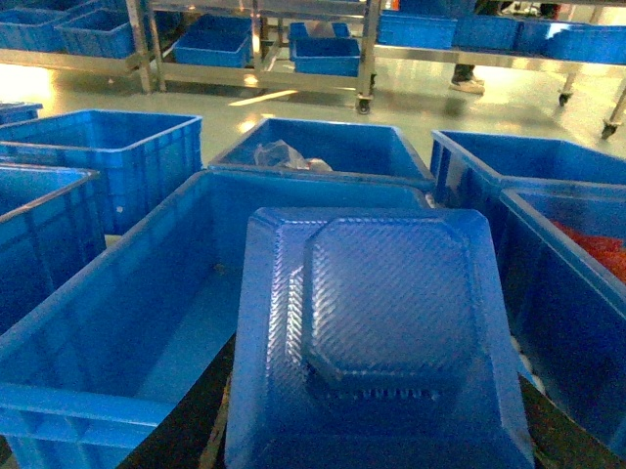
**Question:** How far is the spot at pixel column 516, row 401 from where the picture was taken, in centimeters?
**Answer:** 6.3 cm

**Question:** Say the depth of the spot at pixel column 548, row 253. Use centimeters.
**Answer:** 44.8 cm

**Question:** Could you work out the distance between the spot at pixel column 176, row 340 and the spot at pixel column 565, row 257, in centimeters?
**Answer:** 44.6 cm

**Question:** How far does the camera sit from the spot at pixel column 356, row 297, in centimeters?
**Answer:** 6.4 cm

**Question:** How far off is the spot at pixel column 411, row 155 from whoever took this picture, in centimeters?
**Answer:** 74.6 cm

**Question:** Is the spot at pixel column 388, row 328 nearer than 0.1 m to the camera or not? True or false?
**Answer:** true

